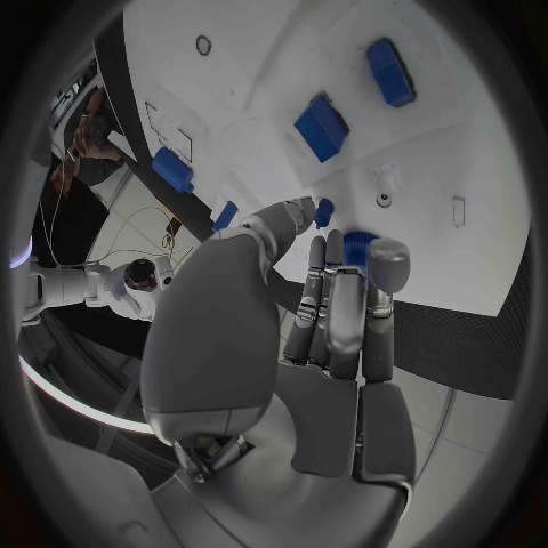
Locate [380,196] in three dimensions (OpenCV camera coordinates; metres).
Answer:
(0.058, -0.035, 0.072)

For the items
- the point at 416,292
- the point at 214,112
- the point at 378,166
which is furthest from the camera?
the point at 416,292

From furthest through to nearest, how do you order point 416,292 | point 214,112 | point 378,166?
point 416,292, point 214,112, point 378,166

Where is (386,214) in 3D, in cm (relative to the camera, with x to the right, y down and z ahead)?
(7.6, -3.4, 8.9)

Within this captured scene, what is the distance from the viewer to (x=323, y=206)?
11.1 centimetres

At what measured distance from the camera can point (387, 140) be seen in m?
0.052

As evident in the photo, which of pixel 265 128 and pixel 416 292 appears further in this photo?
pixel 416 292

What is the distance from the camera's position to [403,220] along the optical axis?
0.274 ft

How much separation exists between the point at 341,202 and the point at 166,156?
229mm

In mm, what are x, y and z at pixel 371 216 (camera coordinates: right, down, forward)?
(69, -34, 99)

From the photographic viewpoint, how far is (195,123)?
0.342 ft

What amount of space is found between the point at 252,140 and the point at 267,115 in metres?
0.030

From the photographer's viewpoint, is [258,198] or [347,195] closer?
[347,195]

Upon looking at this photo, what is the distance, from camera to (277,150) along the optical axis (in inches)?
3.82

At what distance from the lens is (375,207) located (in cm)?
9.1

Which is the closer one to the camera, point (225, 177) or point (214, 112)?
point (214, 112)

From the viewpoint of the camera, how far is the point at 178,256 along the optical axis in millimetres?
1280

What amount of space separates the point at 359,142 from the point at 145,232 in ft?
5.370

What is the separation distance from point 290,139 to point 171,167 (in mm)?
182

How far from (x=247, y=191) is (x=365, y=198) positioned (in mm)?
120

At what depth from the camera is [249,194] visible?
161 mm

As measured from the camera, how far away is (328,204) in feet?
0.364

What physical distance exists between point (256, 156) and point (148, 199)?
1557 mm
